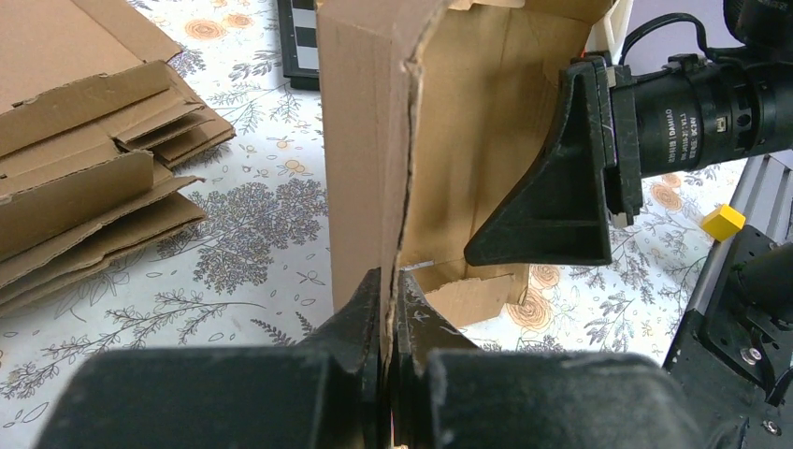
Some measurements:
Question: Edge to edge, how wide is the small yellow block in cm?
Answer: 3.4 centimeters

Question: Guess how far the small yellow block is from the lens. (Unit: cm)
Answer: 41.9 centimeters

